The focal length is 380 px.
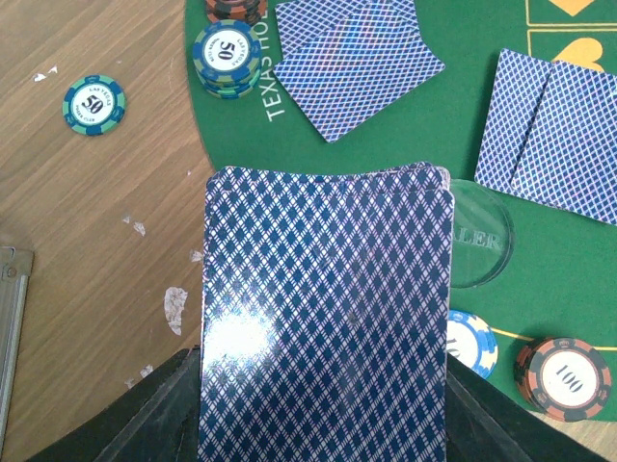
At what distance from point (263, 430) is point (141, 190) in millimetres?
187

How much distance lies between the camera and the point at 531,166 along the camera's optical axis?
0.694 feet

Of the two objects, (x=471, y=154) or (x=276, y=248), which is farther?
(x=471, y=154)

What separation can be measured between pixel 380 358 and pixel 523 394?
0.159 m

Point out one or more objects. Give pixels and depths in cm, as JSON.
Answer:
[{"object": "wooden counter", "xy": [87, 241], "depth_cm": 22.5}, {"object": "green mat", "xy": [578, 279], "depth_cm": 20.6}]

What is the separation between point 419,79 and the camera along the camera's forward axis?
0.220 metres

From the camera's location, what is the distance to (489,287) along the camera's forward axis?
0.681 ft

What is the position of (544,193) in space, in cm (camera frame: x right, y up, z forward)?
(13.3, 2.3, 21.0)

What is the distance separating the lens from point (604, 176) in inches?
8.20

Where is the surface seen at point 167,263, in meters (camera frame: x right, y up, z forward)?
(-0.082, -0.016, 0.221)

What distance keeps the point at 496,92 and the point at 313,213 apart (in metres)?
0.187

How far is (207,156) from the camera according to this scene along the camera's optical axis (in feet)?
0.749

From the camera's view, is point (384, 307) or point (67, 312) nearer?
point (384, 307)

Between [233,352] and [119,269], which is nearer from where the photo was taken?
[233,352]

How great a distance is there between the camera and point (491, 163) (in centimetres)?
21.1

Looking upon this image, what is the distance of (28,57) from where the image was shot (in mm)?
245

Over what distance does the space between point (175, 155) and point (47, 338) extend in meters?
0.131

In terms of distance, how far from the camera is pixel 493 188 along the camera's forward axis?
0.689 feet
